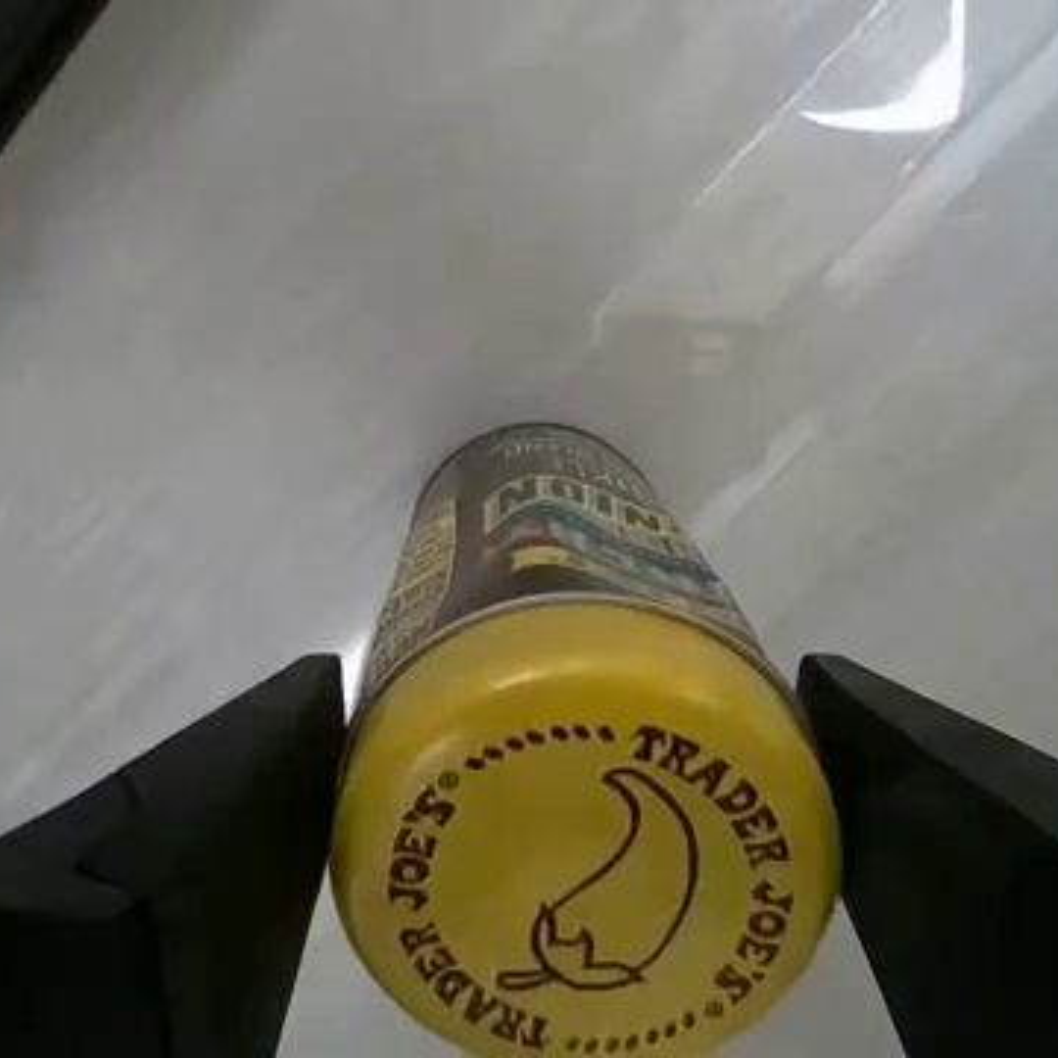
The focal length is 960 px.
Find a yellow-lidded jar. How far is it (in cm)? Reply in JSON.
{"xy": [583, 847], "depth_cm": 8.4}
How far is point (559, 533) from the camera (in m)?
0.112
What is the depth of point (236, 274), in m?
0.174
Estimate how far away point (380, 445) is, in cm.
18.4
